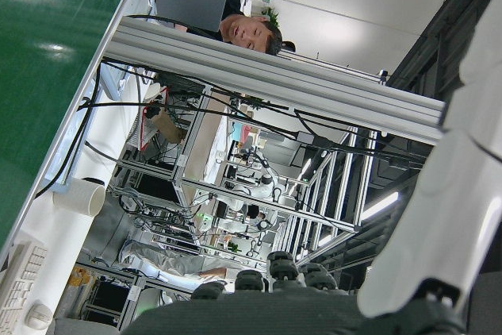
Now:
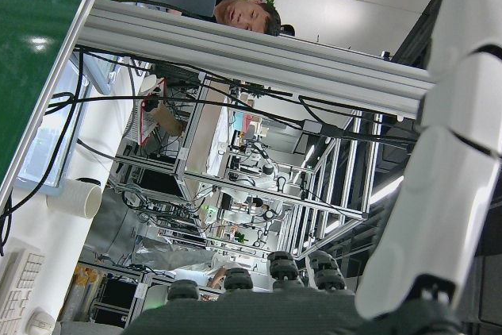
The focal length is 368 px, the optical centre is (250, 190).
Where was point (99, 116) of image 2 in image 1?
[105, 120]
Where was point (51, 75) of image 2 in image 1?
[82, 83]
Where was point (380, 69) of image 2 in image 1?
[367, 89]
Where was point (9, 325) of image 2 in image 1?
[11, 314]
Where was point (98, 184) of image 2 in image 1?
[102, 184]
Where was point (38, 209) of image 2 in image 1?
[45, 205]
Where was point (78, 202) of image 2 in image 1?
[83, 200]
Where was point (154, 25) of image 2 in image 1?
[167, 41]
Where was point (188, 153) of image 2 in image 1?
[187, 160]
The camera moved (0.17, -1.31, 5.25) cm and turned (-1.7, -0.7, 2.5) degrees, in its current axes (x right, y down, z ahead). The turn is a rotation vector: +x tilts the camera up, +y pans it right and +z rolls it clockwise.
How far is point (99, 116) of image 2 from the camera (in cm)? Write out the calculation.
In image 1: (105, 120)
Lens distortion: small
Corrected for the turn = (105, 120) rotated by (1.7, 0.7, -2.5) degrees = (106, 115)
Shift in x = 106 − 99 = 7 px, too small to triangulate
Estimated depth ≈ 100.9 cm
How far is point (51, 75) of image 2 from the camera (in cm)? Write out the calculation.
In image 1: (82, 83)
Lens distortion: small
Corrected for the turn = (82, 83) rotated by (1.7, 0.7, -2.5) degrees = (81, 79)
Shift in x = 81 − 51 = 30 px
Pixels from centre = 81 − 250 = -169 px
Depth = (focal length × move right − pixels from centre × move ahead) ÷ shift = (368 × 0.17 − (-169) × 5.25) ÷ 30 = (62.56 − (-887.25)) ÷ 30 = 949.81 ÷ 30 = 31.7 cm
